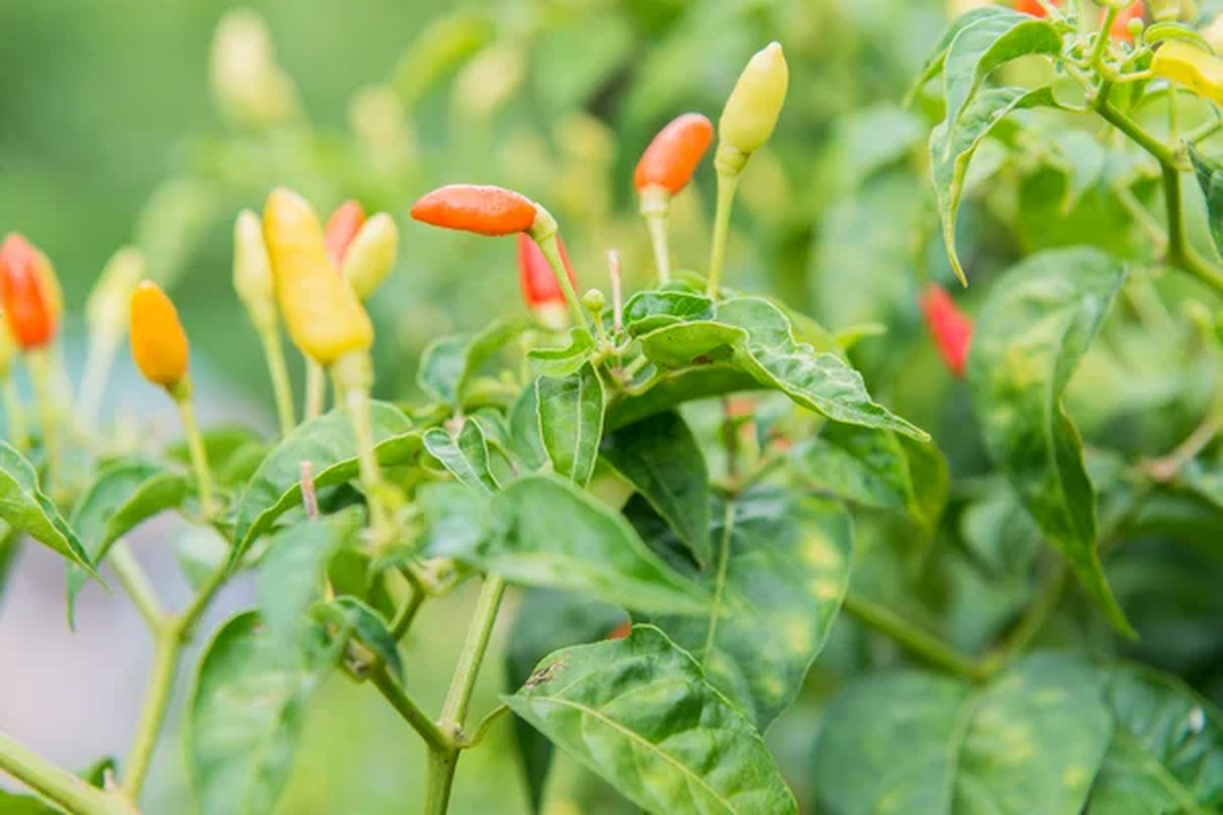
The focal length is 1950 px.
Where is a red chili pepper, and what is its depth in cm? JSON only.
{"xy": [475, 210], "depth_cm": 33.7}
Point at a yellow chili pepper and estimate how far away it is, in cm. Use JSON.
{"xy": [312, 284], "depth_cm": 31.3}
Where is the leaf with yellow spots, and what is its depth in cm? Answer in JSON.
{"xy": [761, 591], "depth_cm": 35.5}
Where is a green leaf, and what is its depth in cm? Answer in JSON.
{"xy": [1034, 392], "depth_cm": 38.7}
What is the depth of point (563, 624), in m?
0.43
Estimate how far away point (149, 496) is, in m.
0.36
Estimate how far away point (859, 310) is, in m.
0.49
